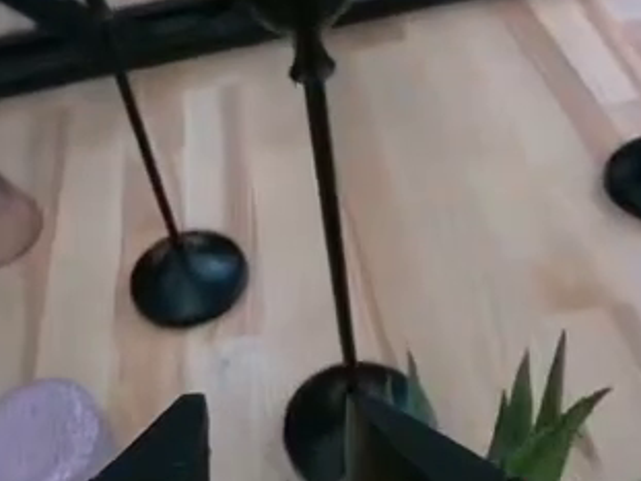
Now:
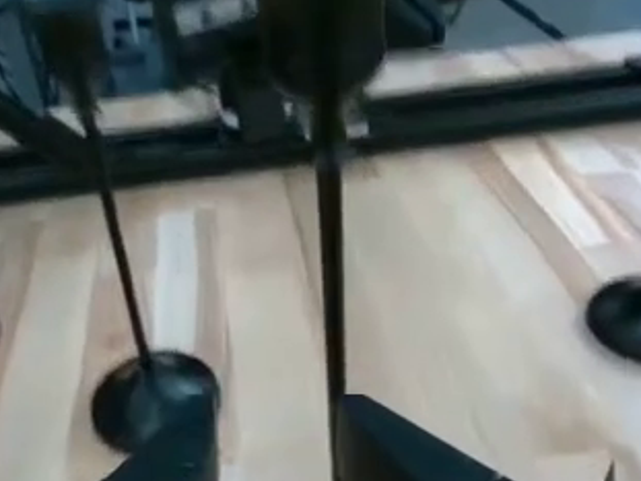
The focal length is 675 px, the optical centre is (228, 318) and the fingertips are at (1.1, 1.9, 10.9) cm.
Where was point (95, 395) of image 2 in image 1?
[134, 275]
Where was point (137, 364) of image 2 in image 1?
[169, 244]
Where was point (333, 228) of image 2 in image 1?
[323, 135]
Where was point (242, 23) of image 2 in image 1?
out of view
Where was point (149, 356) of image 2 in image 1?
[179, 237]
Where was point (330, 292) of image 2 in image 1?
[326, 188]
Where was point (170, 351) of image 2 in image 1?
[199, 231]
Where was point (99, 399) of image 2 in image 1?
[138, 278]
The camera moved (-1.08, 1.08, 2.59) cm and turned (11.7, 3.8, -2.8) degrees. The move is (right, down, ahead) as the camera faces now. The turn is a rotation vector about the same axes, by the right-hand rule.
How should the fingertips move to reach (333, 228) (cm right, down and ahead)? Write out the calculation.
Same point in image 1: (323, 135)
Lens distortion: small
With the camera's turn undone = (323, 135) rotated by (-11.7, -3.8, 2.8) degrees = (280, 281)
Parallax in x = 280 − 333 = -53 px
Pixels from centre = 280 − 228 = 52 px
Depth = (focal length × move right − pixels from centre × move ahead) ÷ parallax = (675 × (-1.08) − 52 × 2.59) ÷ (-53) = (-729 − 134.68) ÷ (-53) = -863.68 ÷ (-53) = 16.3 cm
Right of the camera = (x − centre x) × depth ÷ focal length = (333 − 228) × 16.3 ÷ 675 = 2.5 cm
Down from the camera = (y − centre y) × depth ÷ focal length = (228 − 318) × 16.3 ÷ 675 = -2.2 cm
From the fingertips = (right, down, depth) − fingertips = (2.5, -2.2, 16.3) − (1.1, 1.9, 10.9) = (1.4, -4.1, 5.4) cm
Between the fingers? no
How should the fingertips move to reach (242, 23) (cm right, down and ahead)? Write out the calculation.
Same point in image 1: out of view, so can't triangulate
Estimated depth ≈ 31.9 cm
Right of the camera = (x − centre x) × depth ÷ focal length = (242 − 228) × 31.9 ÷ 675 = 0.7 cm
Down from the camera = (y − centre y) × depth ÷ focal length = (23 − 318) × 31.9 ÷ 675 = -13.9 cm
From the fingertips = (right, down, depth) − fingertips = (0.7, -13.9, 31.9) − (1.1, 1.9, 10.9) = (-0.4, -15.8, 21.0) cm
Between the fingers? no
